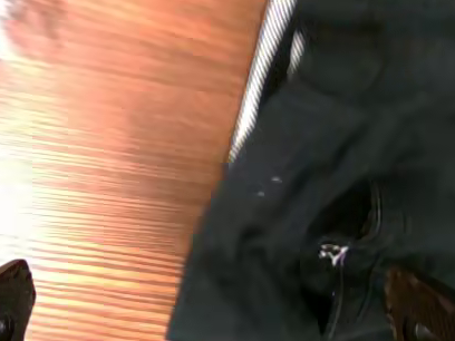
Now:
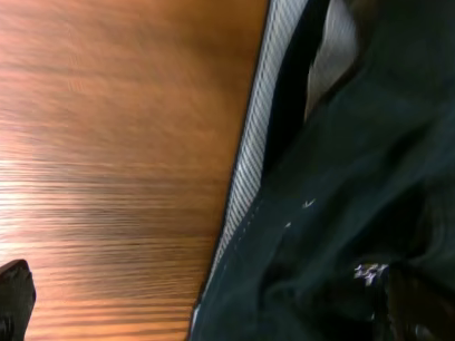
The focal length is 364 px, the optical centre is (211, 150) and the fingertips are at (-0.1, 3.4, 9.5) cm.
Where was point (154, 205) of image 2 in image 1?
[166, 175]
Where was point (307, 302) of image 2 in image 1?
[279, 269]
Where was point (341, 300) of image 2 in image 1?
[309, 274]
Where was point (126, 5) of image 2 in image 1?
[168, 29]
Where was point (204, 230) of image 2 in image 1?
[203, 200]
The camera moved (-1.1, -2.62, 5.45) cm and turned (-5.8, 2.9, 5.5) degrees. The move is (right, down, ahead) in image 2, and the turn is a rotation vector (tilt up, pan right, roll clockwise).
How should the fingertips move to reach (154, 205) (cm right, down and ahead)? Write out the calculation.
Same point in image 1: (166, 175)
Lens distortion: small
Without the rotation = (166, 175) rotated by (5.8, -2.9, -5.5) degrees = (148, 143)
Parallax in y = 143 - 205 = -62 px
Pixels from centre = 143 - 150 = -7 px
Depth = (focal length * move down - pixels from centre * move ahead) / parallax = (364 * (-2.62) - (-7) * 5.45) / (-62) = (-953.68 - (-38.15)) / (-62) = -915.53 / (-62) = 14.8 cm
Right of the camera = (x - centre x) * depth / focal length = (154 - 211) * 14.8 / 364 = -2.3 cm
Down from the camera = (y - centre y) * depth / focal length = (205 - 150) * 14.8 / 364 = 2.2 cm
Offset = (right, down, depth) - fingertips = (-2.3, 2.2, 14.8) - (-0.1, 3.4, 9.5) = (-2.2, -1.2, 5.3) cm
Between the fingers? no
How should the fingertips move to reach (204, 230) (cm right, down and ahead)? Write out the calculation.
Same point in image 1: (203, 200)
Lens distortion: small
Without the rotation = (203, 200) rotated by (5.8, -2.9, -5.5) degrees = (188, 164)
Parallax in y = 164 - 230 = -66 px
Pixels from centre = 164 - 150 = 14 px
Depth = (focal length * move down - pixels from centre * move ahead) / parallax = (364 * (-2.62) - 14 * 5.45) / (-66) = (-953.68 - 76.3) / (-66) = -1029.98 / (-66) = 15.6 cm
Right of the camera = (x - centre x) * depth / focal length = (204 - 211) * 15.6 / 364 = -0.3 cm
Down from the camera = (y - centre y) * depth / focal length = (230 - 150) * 15.6 / 364 = 3.4 cm
Offset = (right, down, depth) - fingertips = (-0.3, 3.4, 15.6) - (-0.1, 3.4, 9.5) = (-0.2, 0.0, 6.1) cm
Between the fingers? no
